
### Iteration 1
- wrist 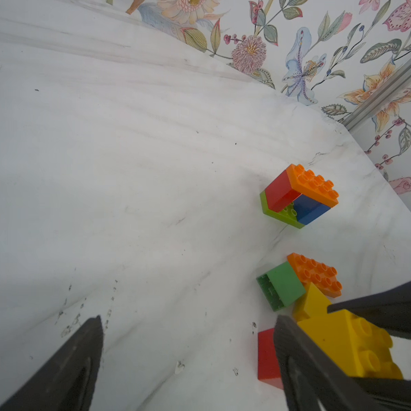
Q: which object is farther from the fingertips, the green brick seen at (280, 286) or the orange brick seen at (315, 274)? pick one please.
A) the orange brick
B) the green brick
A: A

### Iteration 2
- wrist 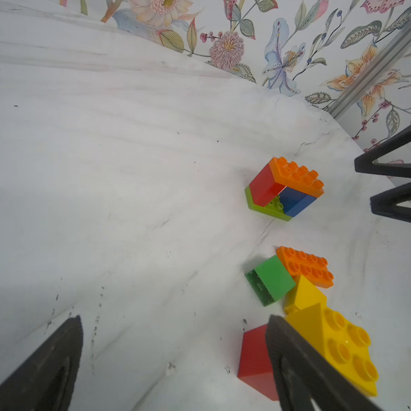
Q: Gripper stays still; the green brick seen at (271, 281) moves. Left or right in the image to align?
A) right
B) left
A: B
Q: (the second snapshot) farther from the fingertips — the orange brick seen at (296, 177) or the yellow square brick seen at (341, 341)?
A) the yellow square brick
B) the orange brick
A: B
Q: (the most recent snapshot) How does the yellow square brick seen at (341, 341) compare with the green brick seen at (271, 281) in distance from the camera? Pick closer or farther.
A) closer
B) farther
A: A
